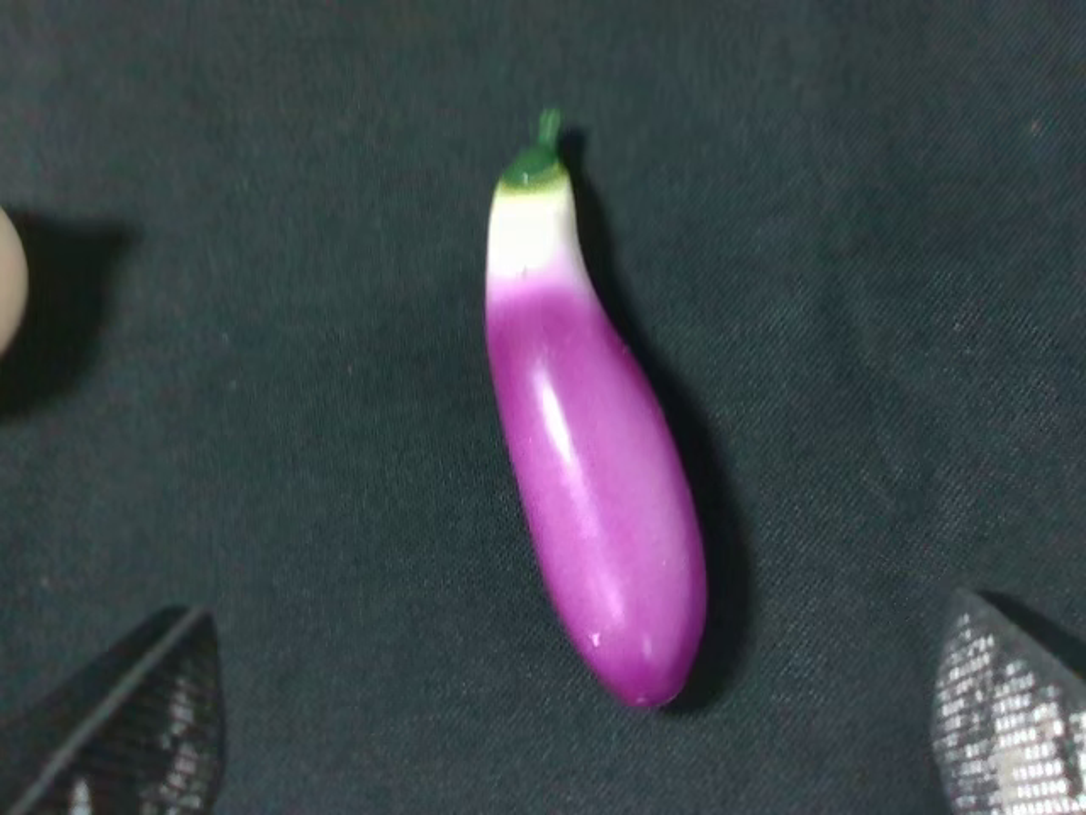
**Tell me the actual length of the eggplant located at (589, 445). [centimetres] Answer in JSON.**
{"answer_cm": 18.4}

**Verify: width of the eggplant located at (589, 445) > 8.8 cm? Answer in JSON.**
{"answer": false}

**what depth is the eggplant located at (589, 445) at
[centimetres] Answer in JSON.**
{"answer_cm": 29.8}

